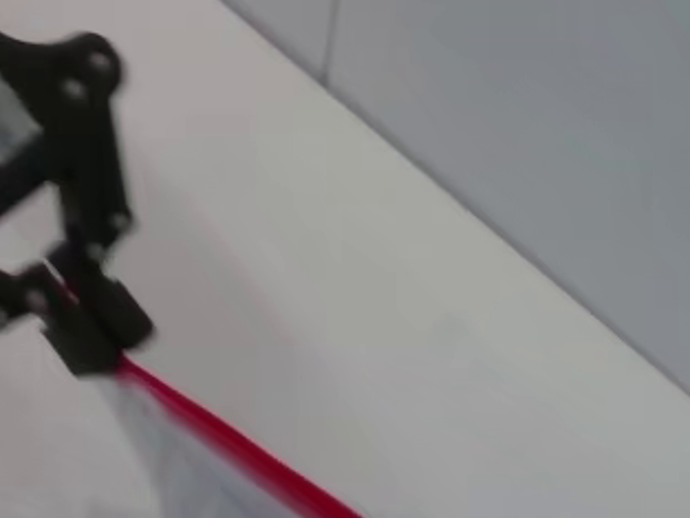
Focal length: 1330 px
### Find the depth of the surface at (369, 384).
The depth is 0.520 metres.

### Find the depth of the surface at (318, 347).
The depth is 0.534 metres.

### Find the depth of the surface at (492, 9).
The depth is 0.590 metres.

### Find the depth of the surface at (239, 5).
The depth is 0.776 metres.

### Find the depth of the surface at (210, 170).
The depth is 0.629 metres.

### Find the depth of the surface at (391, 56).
The depth is 0.661 metres.

